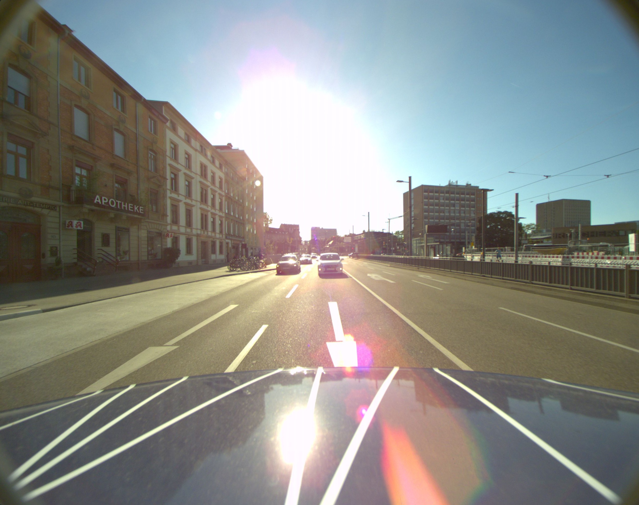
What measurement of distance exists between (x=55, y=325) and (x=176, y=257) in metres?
19.3

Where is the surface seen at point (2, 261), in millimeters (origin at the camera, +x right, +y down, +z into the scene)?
(-16034, 331, 11311)

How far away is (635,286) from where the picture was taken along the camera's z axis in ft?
19.7

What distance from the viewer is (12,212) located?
11679mm

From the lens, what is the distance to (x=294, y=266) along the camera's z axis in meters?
17.5

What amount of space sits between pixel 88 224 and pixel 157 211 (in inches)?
264

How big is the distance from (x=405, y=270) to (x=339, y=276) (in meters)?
8.79

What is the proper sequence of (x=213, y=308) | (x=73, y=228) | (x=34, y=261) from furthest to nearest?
(x=73, y=228)
(x=34, y=261)
(x=213, y=308)

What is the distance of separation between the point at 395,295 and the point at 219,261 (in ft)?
105

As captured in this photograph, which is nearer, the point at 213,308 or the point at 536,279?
the point at 213,308

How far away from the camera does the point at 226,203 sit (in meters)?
38.7

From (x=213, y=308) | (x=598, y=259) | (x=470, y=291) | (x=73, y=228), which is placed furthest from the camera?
(x=598, y=259)

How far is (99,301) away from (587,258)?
1276 inches

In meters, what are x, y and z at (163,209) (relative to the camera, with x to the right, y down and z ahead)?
(-15.75, -4.50, 22.50)

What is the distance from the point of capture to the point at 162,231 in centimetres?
2218

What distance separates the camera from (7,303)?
767cm

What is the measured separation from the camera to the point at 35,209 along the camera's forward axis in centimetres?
1233

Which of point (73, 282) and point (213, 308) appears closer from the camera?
point (213, 308)

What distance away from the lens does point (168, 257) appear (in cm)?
2195

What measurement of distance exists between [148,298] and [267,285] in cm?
500

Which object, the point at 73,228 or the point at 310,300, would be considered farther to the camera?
the point at 73,228

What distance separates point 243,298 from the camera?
28.1 ft

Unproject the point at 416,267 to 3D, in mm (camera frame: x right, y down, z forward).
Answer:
(8709, 1149, 20461)
